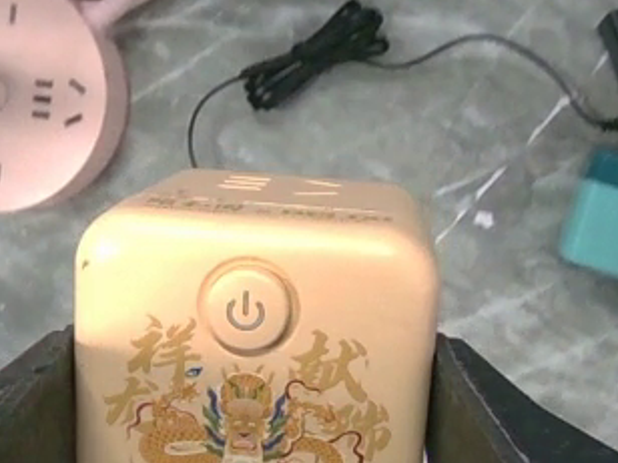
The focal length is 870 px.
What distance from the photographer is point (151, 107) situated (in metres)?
0.386

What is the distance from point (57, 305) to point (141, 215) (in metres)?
0.275

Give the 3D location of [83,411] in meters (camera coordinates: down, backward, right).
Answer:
(0.028, -0.136, -0.036)

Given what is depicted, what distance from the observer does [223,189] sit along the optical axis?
148mm

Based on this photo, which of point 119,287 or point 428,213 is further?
point 428,213

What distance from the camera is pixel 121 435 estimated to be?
0.137 metres

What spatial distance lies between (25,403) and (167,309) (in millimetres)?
30

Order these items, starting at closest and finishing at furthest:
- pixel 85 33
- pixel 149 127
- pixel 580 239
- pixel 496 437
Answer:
1. pixel 496 437
2. pixel 580 239
3. pixel 85 33
4. pixel 149 127

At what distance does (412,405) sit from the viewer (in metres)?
0.132

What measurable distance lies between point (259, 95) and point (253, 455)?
25.0 centimetres

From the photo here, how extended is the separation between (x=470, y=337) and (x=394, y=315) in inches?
9.62

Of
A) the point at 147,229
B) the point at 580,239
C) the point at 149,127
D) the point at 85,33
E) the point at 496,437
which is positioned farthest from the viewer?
the point at 149,127

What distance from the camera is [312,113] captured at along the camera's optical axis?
37.6 centimetres

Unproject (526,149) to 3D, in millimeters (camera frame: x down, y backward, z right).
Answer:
(-34, -364, 90)

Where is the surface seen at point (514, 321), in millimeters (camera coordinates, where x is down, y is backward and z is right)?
(38, -364, 86)

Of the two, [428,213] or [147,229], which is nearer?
[147,229]

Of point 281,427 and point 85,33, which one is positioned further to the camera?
point 85,33

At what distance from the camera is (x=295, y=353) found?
0.433ft

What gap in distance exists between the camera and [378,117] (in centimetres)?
37.2

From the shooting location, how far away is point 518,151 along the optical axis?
14.34 inches

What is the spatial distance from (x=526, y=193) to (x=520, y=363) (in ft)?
0.233

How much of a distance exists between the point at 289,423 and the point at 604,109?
0.270 meters

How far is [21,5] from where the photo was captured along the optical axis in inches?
14.22
